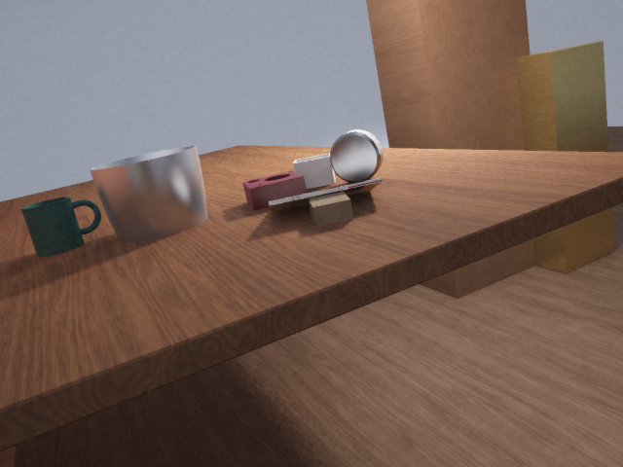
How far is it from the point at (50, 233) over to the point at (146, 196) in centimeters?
17.3
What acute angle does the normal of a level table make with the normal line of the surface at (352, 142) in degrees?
90
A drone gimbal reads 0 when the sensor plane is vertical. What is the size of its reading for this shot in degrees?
15
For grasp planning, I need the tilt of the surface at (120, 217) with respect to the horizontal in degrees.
84
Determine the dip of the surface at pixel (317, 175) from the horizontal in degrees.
90
